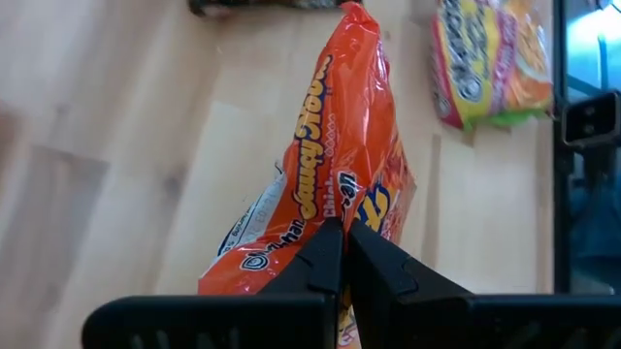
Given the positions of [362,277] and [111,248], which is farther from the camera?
[111,248]

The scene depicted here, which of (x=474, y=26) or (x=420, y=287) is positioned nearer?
(x=420, y=287)

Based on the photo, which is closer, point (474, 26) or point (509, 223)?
point (474, 26)

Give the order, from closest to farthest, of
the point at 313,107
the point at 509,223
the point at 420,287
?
the point at 420,287, the point at 313,107, the point at 509,223

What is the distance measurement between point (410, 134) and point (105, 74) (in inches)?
8.82

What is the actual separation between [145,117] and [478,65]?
0.251 meters

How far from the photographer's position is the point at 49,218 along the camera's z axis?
0.555ft

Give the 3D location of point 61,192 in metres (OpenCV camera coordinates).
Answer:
(-0.141, 0.008, 0.173)

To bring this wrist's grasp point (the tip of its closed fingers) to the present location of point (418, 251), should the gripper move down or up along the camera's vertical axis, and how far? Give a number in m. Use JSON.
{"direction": "down", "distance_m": 0.039}

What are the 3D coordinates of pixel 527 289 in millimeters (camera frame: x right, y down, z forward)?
(188, 99, 274)

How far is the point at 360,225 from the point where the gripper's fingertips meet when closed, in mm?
14

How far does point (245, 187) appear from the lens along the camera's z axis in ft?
0.685

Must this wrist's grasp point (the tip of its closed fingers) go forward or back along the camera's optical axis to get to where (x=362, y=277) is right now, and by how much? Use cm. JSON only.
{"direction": "back", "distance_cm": 2.9}

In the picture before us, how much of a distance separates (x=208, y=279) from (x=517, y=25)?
12.31 inches

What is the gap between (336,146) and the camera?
0.106m

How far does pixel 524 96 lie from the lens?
26.6cm

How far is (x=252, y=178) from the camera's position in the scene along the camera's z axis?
21.1 cm

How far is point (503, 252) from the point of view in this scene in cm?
27.3

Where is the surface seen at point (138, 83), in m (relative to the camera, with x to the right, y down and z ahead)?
(-0.111, -0.060, 0.198)

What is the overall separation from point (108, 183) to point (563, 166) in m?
0.388

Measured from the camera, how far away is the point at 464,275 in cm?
25.4

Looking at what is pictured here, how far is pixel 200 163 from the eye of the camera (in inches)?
7.95

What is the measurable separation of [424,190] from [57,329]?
253 millimetres

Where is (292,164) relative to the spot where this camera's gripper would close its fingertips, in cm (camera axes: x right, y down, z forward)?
(-1.7, -2.4, 0.1)

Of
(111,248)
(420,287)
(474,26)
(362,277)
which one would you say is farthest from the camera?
(474,26)

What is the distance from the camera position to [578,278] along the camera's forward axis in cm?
29.2

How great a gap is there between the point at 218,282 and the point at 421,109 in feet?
0.772
